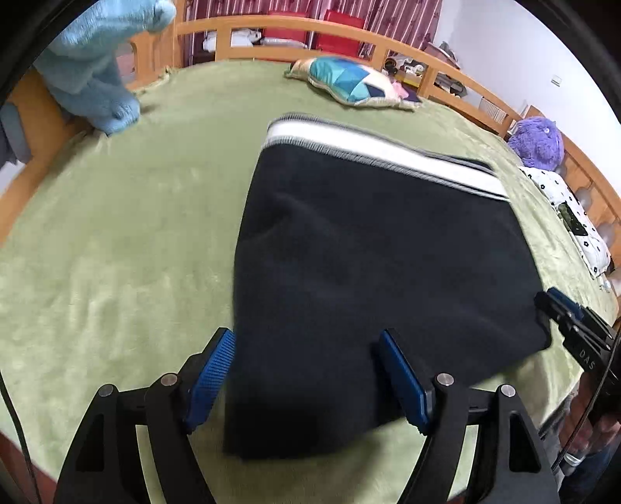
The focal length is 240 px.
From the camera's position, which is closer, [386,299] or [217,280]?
[386,299]

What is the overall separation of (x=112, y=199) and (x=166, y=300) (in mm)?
177

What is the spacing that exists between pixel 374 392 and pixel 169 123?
50.4cm

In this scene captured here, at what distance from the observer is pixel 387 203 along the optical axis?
183 millimetres

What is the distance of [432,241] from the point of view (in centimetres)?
17.4

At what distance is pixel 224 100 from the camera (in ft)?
1.372

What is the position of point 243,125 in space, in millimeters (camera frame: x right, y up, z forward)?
(-108, 244, 341)

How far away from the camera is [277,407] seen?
0.100 meters

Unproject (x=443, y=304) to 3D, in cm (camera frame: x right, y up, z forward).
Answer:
(9.5, -2.4, 14.6)

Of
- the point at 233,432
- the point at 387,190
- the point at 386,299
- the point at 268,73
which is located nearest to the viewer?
the point at 233,432

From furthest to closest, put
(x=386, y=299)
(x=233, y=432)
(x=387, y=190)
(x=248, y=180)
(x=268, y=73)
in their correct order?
(x=268, y=73), (x=248, y=180), (x=387, y=190), (x=386, y=299), (x=233, y=432)

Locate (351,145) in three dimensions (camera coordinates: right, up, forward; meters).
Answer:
(0.042, 0.120, 0.204)

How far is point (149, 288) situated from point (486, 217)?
33.0 cm

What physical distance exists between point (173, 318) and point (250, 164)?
209 mm

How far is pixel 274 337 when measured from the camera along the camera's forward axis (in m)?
0.118

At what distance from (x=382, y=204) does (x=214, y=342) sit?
0.157 meters

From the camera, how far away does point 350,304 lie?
0.443ft

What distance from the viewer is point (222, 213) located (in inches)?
8.64

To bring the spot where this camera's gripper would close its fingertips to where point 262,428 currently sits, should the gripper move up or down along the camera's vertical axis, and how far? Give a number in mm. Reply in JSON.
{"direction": "down", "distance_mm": 42}

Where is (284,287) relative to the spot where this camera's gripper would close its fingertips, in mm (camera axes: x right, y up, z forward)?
(-12, 25, 3)

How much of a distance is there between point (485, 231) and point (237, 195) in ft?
0.858

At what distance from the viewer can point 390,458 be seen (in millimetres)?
120

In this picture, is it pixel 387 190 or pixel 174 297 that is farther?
pixel 387 190

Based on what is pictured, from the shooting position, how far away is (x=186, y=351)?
0.459 ft

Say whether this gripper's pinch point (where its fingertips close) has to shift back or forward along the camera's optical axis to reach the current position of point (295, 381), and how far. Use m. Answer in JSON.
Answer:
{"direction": "back", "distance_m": 0.024}

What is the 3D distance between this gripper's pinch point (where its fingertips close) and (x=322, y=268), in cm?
4.0

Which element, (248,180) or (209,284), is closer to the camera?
(209,284)
